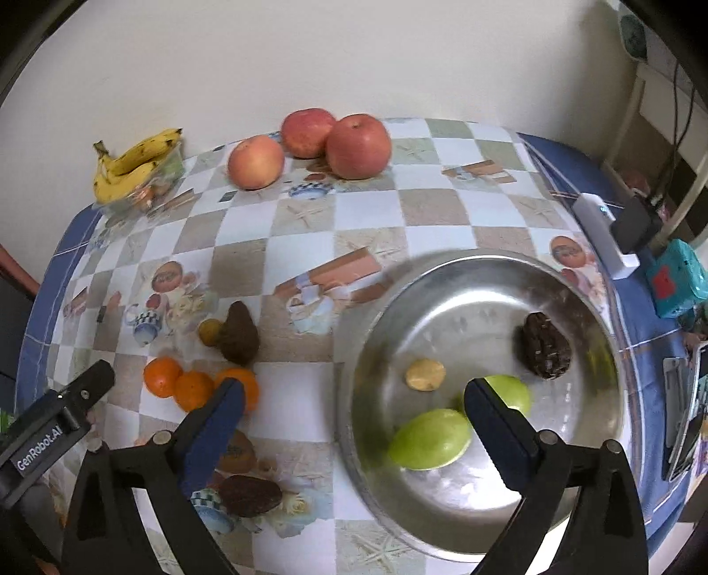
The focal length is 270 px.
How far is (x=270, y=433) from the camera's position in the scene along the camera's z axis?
18.1cm

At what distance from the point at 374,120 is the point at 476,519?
1.238ft

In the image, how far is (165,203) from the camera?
12.90 inches

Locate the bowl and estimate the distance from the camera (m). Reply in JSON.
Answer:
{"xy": [479, 331], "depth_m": 0.200}

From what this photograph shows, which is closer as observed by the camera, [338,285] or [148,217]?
[338,285]

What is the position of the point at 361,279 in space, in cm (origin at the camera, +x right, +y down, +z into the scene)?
(0.7, -2.1, 22.7)

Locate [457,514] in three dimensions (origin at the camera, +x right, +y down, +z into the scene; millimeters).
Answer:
(74, 149, 139)

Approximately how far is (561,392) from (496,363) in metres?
0.070

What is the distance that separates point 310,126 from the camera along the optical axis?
0.281 meters

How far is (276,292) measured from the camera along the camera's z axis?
0.760 ft

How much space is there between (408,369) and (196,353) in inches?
7.23

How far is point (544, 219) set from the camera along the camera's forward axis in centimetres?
23.3

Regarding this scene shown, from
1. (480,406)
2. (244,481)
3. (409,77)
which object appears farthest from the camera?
(409,77)

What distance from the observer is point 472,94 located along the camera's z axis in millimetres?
299

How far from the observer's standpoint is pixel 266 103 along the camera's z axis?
0.324m

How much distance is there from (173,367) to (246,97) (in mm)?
395

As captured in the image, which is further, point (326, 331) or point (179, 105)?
point (179, 105)

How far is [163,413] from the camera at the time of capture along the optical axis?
190mm
